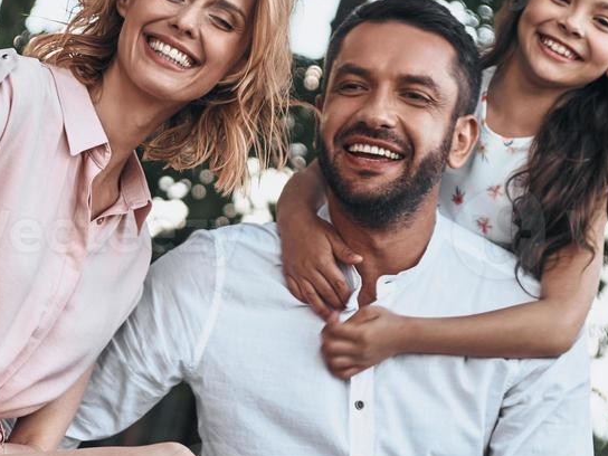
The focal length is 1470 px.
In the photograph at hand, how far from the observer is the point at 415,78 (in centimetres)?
453

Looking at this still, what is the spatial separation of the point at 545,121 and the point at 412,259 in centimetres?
105

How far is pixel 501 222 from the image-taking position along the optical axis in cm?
514

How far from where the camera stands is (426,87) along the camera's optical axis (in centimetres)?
454

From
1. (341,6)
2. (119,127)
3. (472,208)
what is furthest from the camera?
(341,6)

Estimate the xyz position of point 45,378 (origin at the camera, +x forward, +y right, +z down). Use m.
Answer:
(4.00, -0.71, 0.41)

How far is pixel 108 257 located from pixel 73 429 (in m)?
0.55

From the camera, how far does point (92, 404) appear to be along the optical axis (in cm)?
433

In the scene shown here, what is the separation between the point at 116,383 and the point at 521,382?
126 cm

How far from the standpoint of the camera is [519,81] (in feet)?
17.8

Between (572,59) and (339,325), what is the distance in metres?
1.57

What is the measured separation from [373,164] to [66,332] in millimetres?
1096

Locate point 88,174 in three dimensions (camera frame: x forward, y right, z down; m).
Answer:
(4.01, -0.59, -0.15)

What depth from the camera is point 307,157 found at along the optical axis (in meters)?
11.0

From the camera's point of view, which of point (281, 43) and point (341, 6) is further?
point (341, 6)

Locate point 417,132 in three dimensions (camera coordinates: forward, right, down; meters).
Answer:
(4.51, 0.35, -0.29)

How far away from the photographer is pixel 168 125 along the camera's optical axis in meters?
4.53

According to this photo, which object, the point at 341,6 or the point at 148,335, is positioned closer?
the point at 148,335

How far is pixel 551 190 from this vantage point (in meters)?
5.06

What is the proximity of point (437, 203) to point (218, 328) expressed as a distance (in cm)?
97

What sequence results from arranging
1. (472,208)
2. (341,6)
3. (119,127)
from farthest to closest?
(341,6)
(472,208)
(119,127)

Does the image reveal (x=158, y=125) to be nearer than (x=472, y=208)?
Yes

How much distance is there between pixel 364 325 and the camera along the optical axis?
167 inches
